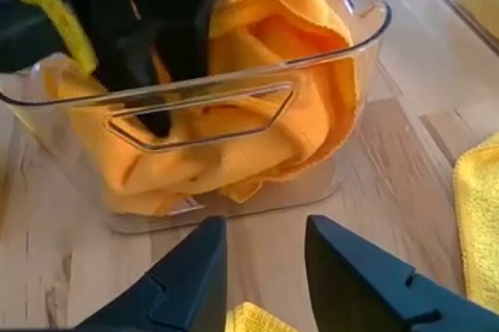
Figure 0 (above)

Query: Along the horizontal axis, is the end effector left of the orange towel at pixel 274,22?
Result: yes
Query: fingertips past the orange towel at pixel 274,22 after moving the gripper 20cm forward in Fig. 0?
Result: yes
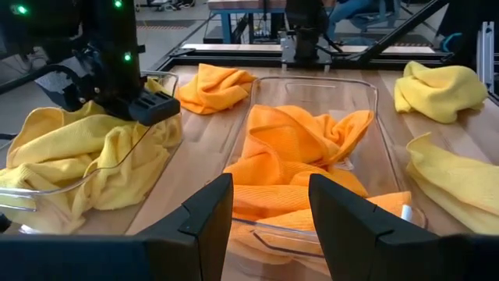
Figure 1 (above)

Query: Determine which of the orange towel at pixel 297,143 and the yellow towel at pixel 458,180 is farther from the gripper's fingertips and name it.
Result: the yellow towel
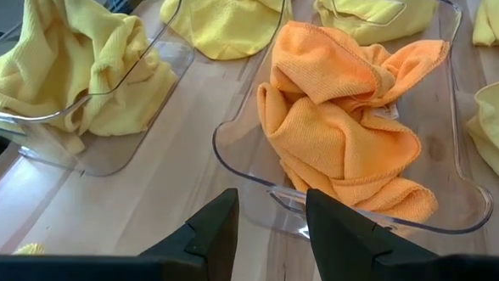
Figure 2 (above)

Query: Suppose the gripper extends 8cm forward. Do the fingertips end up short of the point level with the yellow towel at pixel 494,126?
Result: yes
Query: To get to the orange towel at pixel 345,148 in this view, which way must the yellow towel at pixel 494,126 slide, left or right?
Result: left
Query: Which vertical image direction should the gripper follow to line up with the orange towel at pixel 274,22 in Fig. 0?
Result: up
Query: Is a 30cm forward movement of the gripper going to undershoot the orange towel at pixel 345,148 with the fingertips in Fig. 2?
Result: no
